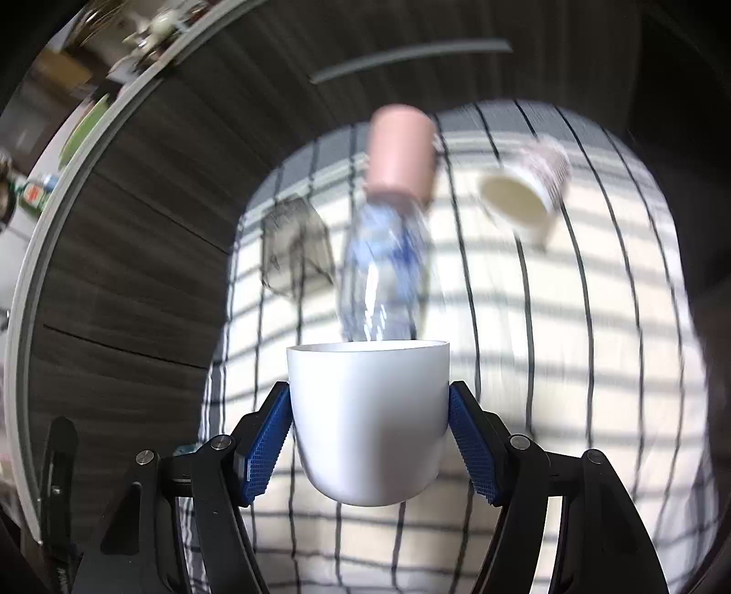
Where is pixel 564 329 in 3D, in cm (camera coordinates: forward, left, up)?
(19.5, -16.4, -1.3)

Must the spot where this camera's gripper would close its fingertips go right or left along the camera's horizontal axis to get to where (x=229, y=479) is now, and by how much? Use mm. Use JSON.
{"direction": "left", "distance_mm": 40}

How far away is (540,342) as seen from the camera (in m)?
0.201

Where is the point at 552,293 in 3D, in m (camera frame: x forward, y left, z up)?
(0.207, -0.158, 0.018)

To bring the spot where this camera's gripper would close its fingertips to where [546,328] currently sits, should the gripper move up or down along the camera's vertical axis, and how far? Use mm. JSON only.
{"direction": "up", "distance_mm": 24}

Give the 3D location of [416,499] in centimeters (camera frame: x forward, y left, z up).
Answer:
(19.8, -4.0, -15.6)

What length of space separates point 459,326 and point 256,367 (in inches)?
8.65

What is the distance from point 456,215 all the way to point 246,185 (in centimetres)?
95.2

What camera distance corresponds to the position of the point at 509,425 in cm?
19.2

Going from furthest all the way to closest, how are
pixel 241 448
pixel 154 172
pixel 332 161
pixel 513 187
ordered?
pixel 154 172, pixel 332 161, pixel 513 187, pixel 241 448

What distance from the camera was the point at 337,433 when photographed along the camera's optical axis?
3.34 inches

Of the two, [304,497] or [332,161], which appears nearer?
[304,497]

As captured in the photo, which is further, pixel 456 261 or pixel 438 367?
pixel 456 261

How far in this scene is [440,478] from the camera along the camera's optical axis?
0.198 metres

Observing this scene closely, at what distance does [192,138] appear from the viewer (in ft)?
2.112

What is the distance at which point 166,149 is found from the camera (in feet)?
1.857

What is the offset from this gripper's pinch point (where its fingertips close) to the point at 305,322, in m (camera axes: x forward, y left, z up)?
(0.158, 0.067, 0.027)

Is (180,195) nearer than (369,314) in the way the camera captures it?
No

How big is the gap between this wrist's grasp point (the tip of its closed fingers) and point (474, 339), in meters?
0.129

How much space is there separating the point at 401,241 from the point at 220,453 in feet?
0.600

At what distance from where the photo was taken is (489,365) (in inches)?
8.37

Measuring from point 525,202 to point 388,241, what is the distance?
12.1 centimetres

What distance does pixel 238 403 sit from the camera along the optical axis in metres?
0.291

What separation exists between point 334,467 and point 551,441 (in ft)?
0.612

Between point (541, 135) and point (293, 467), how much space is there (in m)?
0.468

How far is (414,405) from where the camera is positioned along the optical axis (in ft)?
0.282

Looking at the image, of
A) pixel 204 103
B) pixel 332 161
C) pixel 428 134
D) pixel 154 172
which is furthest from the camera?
pixel 204 103
